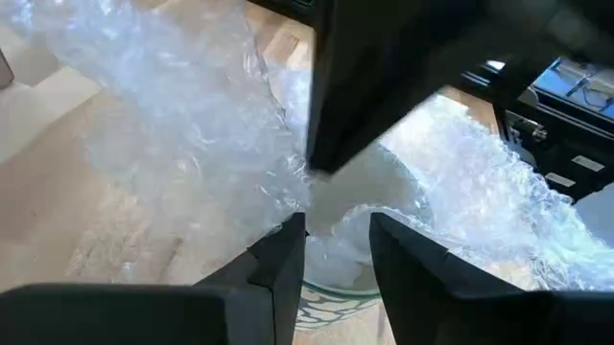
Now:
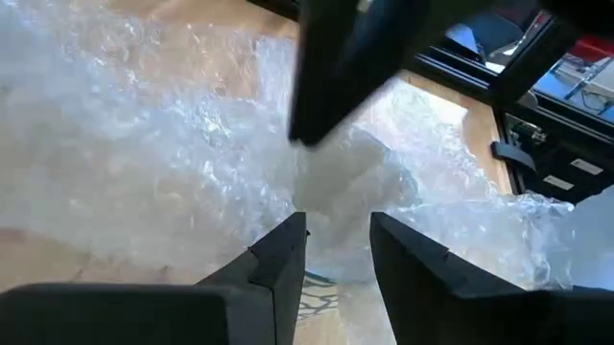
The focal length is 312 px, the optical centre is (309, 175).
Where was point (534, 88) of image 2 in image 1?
[535, 85]
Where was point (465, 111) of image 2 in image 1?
[466, 108]
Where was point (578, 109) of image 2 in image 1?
[579, 106]
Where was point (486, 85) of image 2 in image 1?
[486, 82]
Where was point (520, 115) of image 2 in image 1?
[521, 112]
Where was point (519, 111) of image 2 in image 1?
[520, 108]
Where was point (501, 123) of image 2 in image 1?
[501, 120]
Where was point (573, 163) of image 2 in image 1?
[574, 160]
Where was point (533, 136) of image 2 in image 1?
[534, 133]
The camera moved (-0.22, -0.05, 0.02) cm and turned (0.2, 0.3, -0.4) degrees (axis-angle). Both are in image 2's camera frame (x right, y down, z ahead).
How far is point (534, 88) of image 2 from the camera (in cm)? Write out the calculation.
Same point in image 1: (535, 85)
Lens distortion: small
With the camera's turn undone = (535, 85) rotated by (-0.2, -0.3, 0.4) degrees = (533, 88)
Disparity in x = 533 − 534 = -1 px, too small to triangulate
Depth ≈ 40.7 cm
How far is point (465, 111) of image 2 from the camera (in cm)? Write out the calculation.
Same point in image 1: (466, 108)
Lens distortion: small
With the camera's turn undone = (466, 108) rotated by (-0.2, -0.3, 0.4) degrees = (464, 110)
Disparity in x = 464 − 465 = -1 px, too small to triangulate
Depth ≈ 39.9 cm
